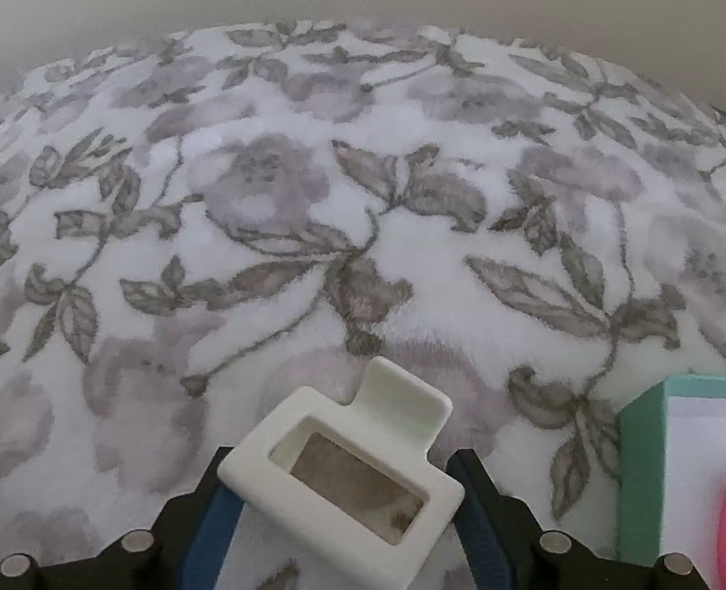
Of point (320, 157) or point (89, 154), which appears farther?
point (89, 154)

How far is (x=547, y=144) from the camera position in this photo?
0.209m

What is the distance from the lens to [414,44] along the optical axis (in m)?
0.270

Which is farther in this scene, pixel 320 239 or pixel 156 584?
pixel 320 239

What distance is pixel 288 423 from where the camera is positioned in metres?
0.103

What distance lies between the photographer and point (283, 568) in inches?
4.35

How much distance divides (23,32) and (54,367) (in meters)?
0.463

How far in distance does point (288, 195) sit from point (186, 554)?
0.152m

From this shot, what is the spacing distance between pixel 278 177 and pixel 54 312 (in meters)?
0.120

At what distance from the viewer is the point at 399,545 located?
0.283 feet

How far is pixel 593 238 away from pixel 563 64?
177 mm

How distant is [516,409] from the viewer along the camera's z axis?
135mm

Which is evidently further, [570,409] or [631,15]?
[631,15]

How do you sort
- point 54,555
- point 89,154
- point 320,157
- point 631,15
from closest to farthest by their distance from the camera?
point 54,555 → point 320,157 → point 89,154 → point 631,15

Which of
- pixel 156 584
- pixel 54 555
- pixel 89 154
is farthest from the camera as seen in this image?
pixel 89 154

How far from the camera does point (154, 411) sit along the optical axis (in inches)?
5.41

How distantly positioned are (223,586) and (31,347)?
0.131 m

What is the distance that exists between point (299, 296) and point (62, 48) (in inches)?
17.89

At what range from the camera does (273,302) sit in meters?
0.158

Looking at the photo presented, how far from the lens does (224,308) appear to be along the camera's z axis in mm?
158

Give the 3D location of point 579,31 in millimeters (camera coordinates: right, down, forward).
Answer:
(184, -228, 293)

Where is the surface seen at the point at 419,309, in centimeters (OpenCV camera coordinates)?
(2.0, 0.5, 15.5)

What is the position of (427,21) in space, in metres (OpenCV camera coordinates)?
(0.052, -0.215, 0.295)
